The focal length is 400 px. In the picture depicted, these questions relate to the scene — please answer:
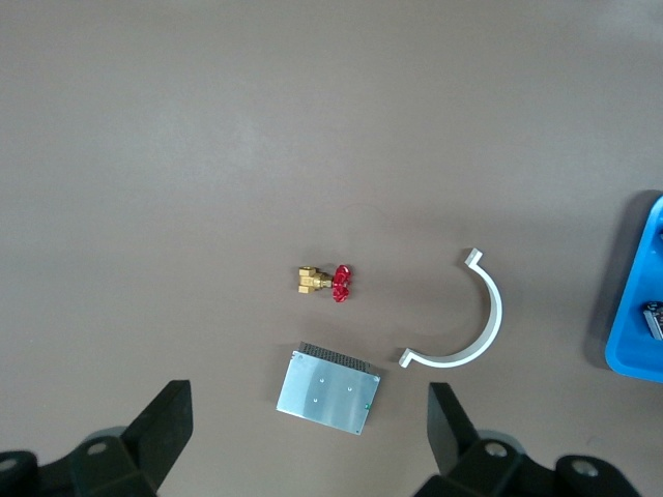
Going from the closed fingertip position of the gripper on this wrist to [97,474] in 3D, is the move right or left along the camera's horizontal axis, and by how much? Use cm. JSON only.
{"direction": "left", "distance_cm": 4.5}

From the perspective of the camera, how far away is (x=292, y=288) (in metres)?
0.593

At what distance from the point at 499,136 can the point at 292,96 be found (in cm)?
28.7

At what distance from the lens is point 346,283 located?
56.1 cm

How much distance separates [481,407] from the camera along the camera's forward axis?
608 millimetres

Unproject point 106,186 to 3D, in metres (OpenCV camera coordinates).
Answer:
(-0.333, -0.096, 0.581)

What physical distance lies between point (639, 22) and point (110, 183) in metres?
0.745

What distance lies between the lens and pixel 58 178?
22.90 inches

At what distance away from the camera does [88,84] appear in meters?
0.558

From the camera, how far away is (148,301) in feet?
1.991

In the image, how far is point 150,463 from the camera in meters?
0.119

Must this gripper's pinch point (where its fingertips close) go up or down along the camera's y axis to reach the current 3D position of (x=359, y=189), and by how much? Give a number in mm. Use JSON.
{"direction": "up", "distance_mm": 151}

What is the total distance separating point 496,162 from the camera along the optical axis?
1.799 feet

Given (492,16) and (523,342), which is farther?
(523,342)

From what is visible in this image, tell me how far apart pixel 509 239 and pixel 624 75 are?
256mm

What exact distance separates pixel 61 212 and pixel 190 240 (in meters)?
0.197

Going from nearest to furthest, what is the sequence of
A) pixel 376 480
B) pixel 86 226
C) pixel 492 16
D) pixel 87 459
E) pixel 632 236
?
pixel 87 459
pixel 492 16
pixel 632 236
pixel 86 226
pixel 376 480

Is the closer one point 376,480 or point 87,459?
point 87,459

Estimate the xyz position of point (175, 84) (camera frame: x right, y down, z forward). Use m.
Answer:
(-0.221, -0.234, 0.552)

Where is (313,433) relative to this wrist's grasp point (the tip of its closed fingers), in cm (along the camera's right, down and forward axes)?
(-2.3, 22.1, 46.4)

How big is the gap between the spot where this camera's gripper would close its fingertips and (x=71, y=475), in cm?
8.7

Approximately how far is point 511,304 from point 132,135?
1.955 ft

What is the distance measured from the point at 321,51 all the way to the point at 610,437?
707 millimetres

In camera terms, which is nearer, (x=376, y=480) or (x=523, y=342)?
(x=523, y=342)

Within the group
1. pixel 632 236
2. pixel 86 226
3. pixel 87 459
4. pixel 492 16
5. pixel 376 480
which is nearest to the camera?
pixel 87 459

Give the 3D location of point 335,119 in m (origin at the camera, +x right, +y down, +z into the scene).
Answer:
(0.000, -0.183, 0.550)

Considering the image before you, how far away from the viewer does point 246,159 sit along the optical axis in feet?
1.853
